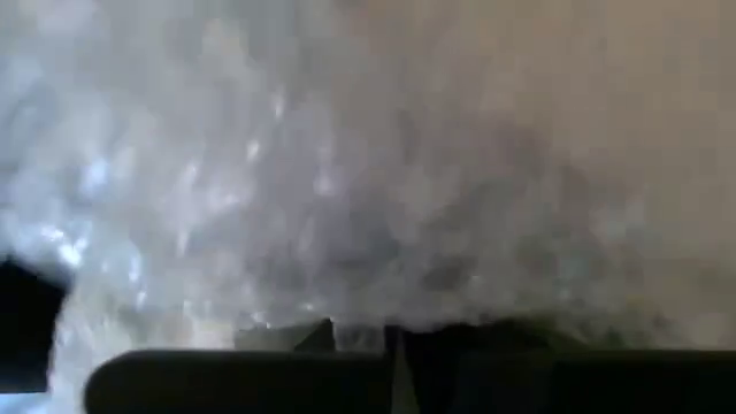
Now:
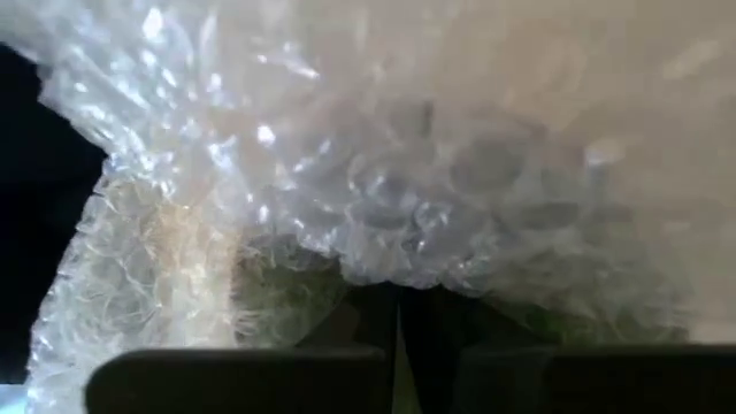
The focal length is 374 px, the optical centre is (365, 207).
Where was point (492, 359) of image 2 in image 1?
on the gripper
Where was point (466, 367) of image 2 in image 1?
on the gripper
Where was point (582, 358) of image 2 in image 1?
on the gripper
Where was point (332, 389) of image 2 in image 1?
on the gripper
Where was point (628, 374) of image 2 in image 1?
on the gripper
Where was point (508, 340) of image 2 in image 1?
on the gripper
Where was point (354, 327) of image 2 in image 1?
on the gripper
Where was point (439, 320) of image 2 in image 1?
on the gripper
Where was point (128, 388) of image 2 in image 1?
on the gripper
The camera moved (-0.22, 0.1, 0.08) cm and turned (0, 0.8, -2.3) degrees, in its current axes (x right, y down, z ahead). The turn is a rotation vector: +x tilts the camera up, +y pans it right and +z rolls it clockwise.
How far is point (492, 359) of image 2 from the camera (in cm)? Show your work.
Same point in image 1: it moves with the camera, so can't triangulate
Depth ≈ 4.6 cm
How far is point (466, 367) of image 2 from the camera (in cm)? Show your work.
Same point in image 1: it moves with the camera, so can't triangulate
Depth ≈ 4.9 cm
